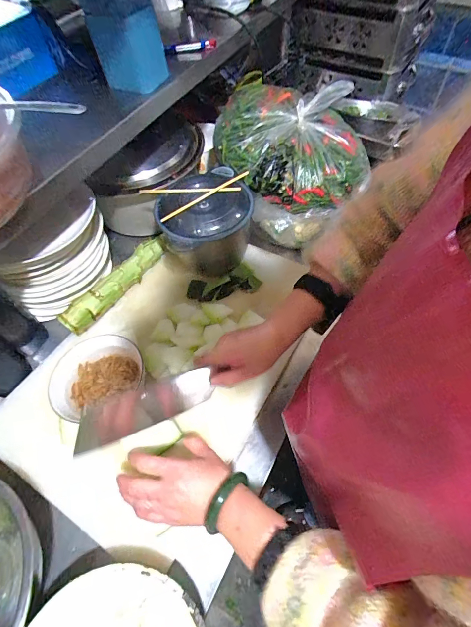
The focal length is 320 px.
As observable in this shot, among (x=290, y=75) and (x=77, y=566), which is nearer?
(x=77, y=566)

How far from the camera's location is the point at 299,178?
2.139 ft

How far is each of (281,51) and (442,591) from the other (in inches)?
43.92

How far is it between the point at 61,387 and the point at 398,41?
1096 mm

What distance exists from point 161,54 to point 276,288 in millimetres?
486

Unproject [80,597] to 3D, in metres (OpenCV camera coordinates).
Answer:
(-0.208, 0.384, 0.437)

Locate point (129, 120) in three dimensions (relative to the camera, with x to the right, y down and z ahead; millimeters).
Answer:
(-165, -302, 517)

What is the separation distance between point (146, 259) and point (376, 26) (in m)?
0.87

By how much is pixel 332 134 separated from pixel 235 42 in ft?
0.92

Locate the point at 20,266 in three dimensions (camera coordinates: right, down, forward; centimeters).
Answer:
(-34.8, -7.5, 53.7)

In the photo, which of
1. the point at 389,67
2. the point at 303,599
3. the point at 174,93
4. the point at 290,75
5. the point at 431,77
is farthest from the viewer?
the point at 431,77

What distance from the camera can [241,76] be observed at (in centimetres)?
90.0

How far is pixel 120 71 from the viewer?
23.98 inches

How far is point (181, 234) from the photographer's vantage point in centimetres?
58.3

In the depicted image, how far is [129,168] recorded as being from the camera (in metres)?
0.64

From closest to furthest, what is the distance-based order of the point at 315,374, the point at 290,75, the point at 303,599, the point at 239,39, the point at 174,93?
the point at 303,599 < the point at 315,374 < the point at 174,93 < the point at 239,39 < the point at 290,75

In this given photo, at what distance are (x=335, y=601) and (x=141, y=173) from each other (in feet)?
2.32

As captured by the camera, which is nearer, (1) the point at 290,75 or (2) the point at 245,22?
(2) the point at 245,22

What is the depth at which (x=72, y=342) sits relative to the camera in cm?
64.9

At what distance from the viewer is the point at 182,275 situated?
0.72m

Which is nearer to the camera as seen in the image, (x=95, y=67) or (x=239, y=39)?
(x=95, y=67)

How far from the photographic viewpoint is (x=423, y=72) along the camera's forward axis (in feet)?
6.07

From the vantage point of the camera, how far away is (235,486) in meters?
0.38
